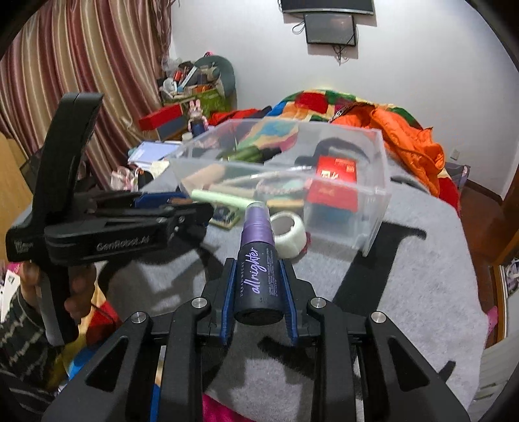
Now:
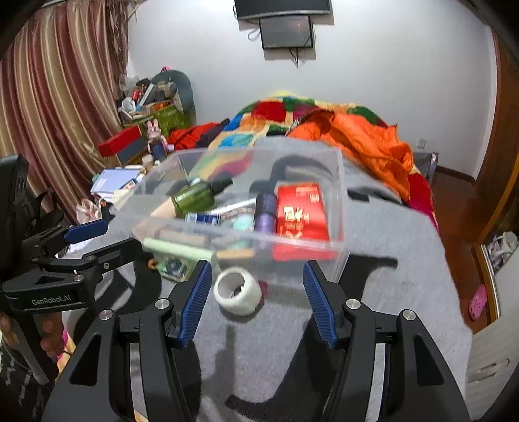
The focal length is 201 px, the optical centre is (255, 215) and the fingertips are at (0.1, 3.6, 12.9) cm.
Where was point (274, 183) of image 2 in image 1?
[317, 157]
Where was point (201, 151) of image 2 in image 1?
[254, 120]
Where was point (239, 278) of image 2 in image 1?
[289, 221]
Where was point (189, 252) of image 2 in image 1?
[238, 201]
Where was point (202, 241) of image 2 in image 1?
[252, 194]
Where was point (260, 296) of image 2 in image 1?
[305, 242]
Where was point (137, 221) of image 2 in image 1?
[185, 174]
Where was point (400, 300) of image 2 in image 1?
[428, 268]
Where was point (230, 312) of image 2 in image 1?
[276, 253]
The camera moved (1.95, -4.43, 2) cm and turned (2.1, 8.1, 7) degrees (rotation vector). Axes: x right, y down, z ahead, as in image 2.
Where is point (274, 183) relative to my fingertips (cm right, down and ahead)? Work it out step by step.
Match in image 1: (317, 157)
Lens distortion: too large to triangulate
Depth ≈ 29.2 cm
Right of the camera = (x - centre x) × depth / focal length = (274 - 255) × 29.2 / 201 = 2.8 cm
Down from the camera = (y - centre y) × depth / focal length = (183 - 215) × 29.2 / 201 = -4.6 cm
Offset = (right, down, depth) - fingertips = (2.8, -4.6, 29.2) - (0.1, 3.6, 12.9) = (2.7, -8.2, 16.3) cm
If I closed now, would that point be between the fingertips? no
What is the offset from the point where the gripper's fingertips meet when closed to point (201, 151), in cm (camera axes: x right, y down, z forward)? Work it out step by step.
Match in image 1: (254, 120)
Lens distortion: too large to triangulate
Depth ≈ 29.4 cm
Right of the camera ≈ -8.4 cm
Down from the camera ≈ -10.0 cm
Offset = (right, down, depth) - fingertips = (-8.4, -10.0, 29.4) - (0.1, 3.6, 12.9) = (-8.5, -13.6, 16.5) cm
If I closed now, would that point be between the fingertips? no
